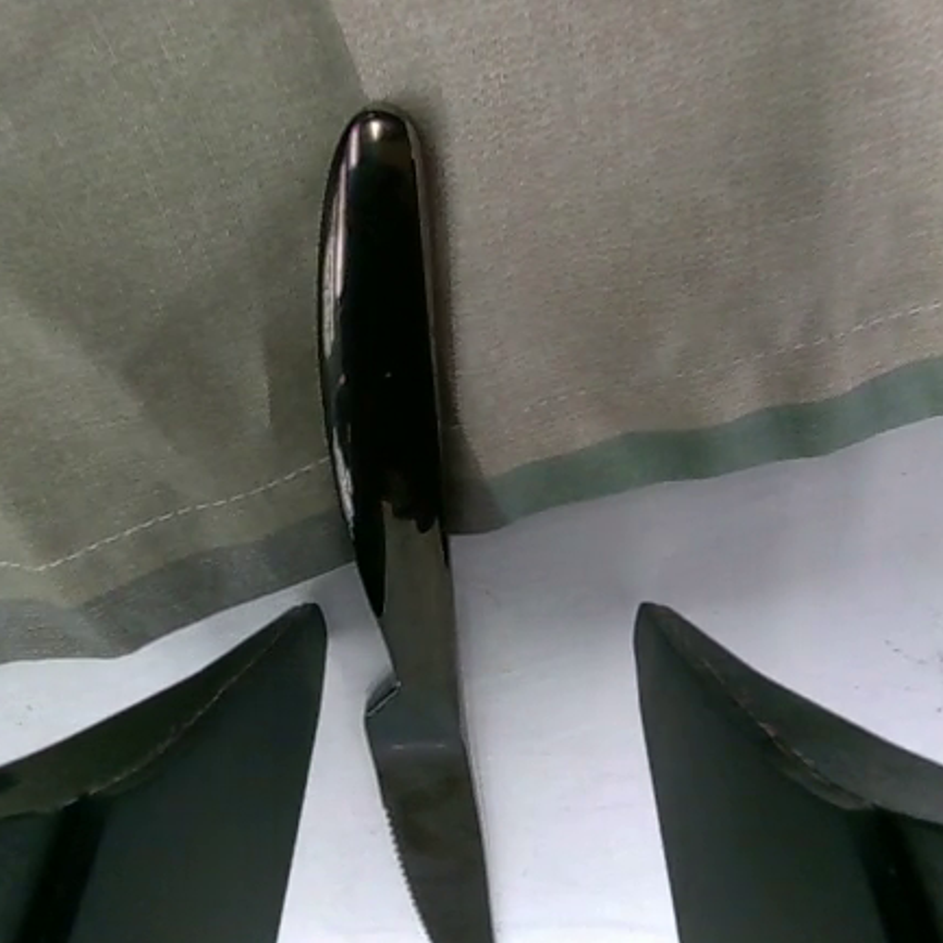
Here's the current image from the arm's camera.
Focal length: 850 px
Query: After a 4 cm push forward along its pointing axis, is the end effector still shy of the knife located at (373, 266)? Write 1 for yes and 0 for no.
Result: 0
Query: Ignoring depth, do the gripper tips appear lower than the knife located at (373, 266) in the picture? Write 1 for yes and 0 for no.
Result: 1
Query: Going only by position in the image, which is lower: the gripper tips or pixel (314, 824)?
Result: pixel (314, 824)
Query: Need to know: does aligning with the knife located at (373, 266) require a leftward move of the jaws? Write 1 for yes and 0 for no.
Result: 1
